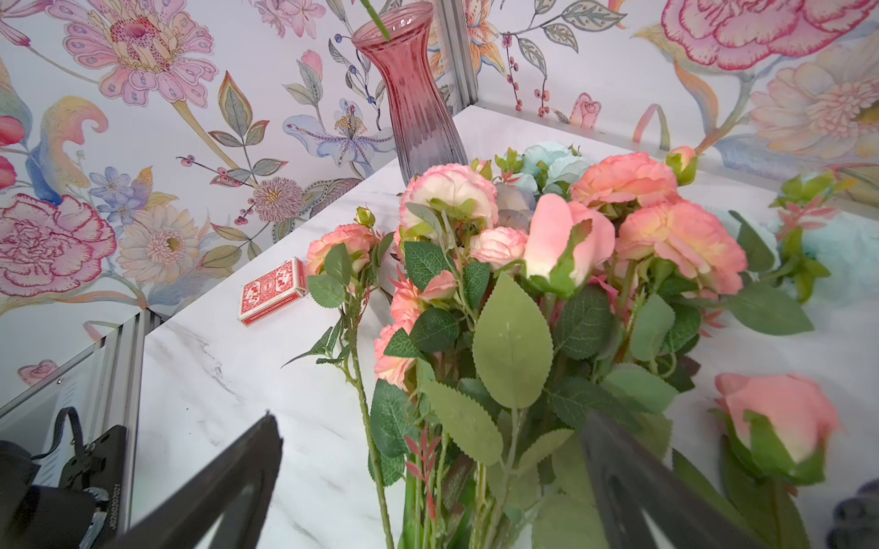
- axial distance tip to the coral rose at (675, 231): 126 millimeters
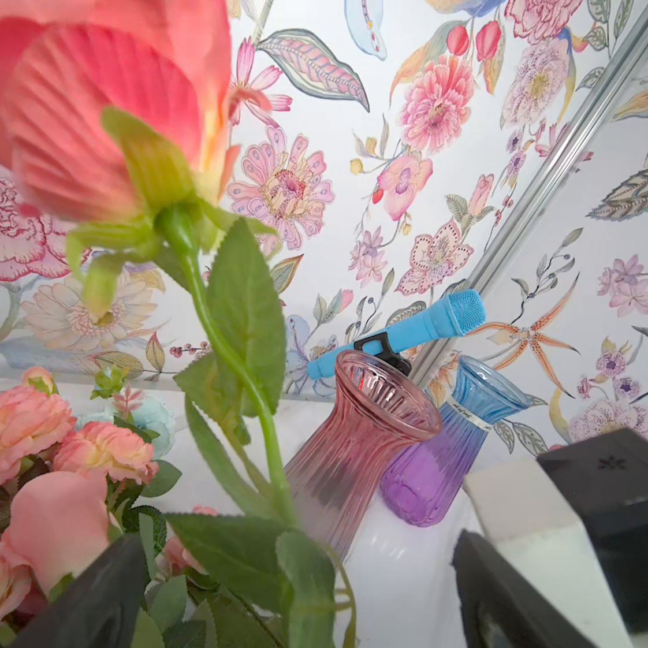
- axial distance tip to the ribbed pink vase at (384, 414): 164 millimeters
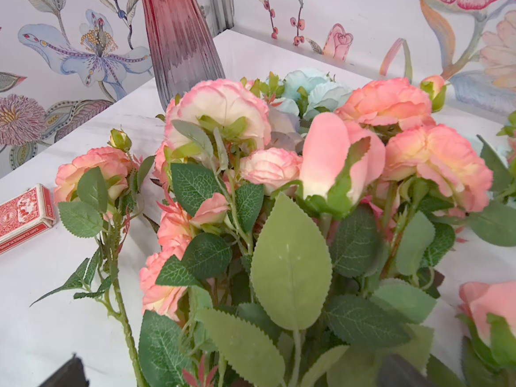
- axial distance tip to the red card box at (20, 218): 268 millimeters
